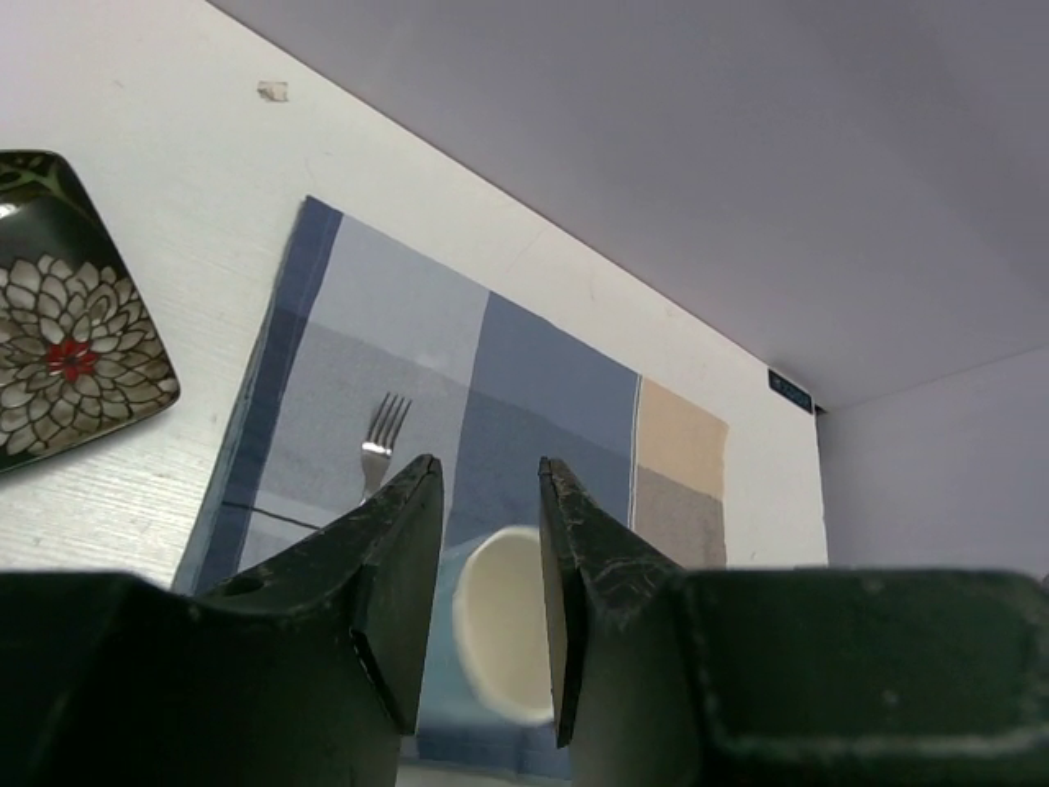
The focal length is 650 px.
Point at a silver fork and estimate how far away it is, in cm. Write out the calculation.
Pixel: (381, 440)
Edge pixels: (362, 491), (396, 395)
Apparent size = sqrt((396 - 362)^2 + (491 - 395)^2) = 102 px
Actual size: about 8.5 cm
Depth = focal length * actual size / apparent size = 650 * 8.5 / 102 = 54.2 cm
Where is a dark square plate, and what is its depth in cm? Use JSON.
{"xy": [66, 351], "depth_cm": 40.1}
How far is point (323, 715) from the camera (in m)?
0.06
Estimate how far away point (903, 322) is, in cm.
79.8
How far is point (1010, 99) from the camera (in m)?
0.53
